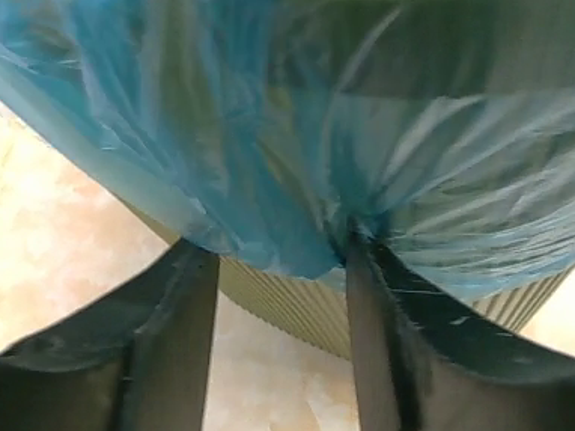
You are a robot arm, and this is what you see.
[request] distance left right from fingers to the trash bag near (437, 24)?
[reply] Around 19 mm right.
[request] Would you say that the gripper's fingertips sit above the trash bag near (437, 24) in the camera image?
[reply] No.
